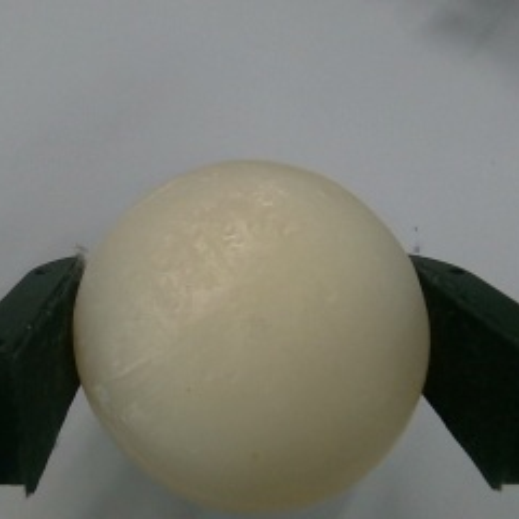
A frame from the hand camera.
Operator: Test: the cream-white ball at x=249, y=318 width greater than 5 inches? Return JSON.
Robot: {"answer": false}
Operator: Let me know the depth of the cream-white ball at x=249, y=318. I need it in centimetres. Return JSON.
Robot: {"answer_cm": 7.2}
